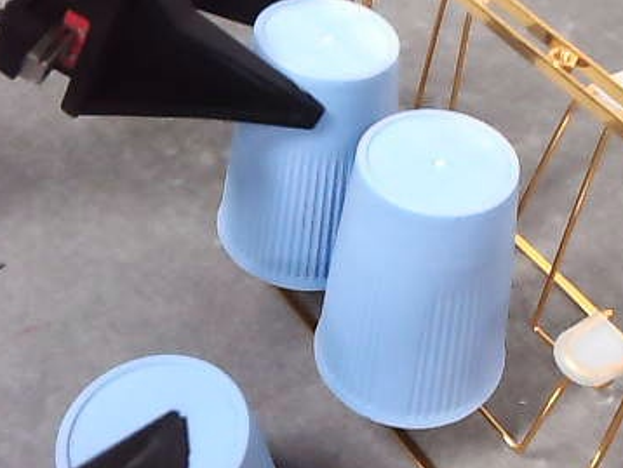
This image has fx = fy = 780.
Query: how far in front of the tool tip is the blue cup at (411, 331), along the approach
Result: 149 mm
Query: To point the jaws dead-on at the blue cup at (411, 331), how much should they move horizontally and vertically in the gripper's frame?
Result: left by 1 mm, then down by 59 mm
